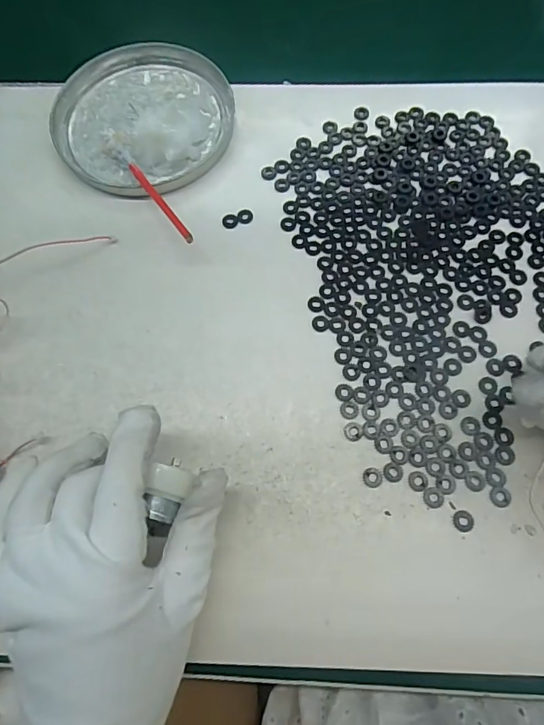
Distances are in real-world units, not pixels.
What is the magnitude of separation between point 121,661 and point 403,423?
178 millimetres

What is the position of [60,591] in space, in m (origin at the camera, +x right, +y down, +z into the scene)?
(-0.086, 0.093, 0.181)

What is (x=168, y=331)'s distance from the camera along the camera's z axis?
10.92 inches

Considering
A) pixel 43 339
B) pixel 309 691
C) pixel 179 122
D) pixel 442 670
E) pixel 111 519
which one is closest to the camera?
pixel 111 519

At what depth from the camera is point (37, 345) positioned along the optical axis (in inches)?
10.82

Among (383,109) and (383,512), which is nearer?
(383,512)

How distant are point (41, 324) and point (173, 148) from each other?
0.15m

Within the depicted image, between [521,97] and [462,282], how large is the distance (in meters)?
0.17

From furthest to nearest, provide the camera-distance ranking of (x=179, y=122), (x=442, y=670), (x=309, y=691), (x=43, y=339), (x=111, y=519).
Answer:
(x=309, y=691)
(x=179, y=122)
(x=43, y=339)
(x=442, y=670)
(x=111, y=519)

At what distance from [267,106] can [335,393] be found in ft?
0.74

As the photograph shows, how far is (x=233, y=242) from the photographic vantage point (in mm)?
298

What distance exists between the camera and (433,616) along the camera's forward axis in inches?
8.73

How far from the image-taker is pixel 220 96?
0.33 metres

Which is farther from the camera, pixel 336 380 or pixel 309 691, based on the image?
pixel 309 691

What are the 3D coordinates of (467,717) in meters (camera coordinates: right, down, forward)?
(0.122, 0.221, 0.277)

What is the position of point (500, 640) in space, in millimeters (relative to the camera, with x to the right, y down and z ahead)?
(112, 137, 219)

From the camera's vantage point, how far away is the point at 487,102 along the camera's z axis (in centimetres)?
32.6

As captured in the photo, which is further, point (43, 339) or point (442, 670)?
point (43, 339)

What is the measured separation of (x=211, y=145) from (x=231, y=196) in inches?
1.84

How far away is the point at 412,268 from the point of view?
0.937 ft

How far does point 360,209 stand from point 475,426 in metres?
0.16

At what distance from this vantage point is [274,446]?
25.4 centimetres

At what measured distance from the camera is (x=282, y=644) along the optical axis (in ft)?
0.72
